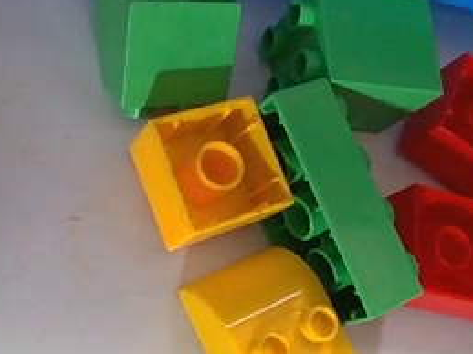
### In which horizontal direction must the long green brick located at (336, 223) be translated to be centred in the frame?
left

### Which way across the photo must the orange hollow brick located at (207, 163) be dragged so that it reaches the long green brick located at (336, 223)? Answer right or left.
right

### Should the long green brick located at (336, 223) go down or up in the frame in order to reach the orange hollow brick located at (207, 163)?
up

### In the robot's view, is the orange hollow brick located at (207, 163) wider than 1.7 cm? (Y/N)
Y.

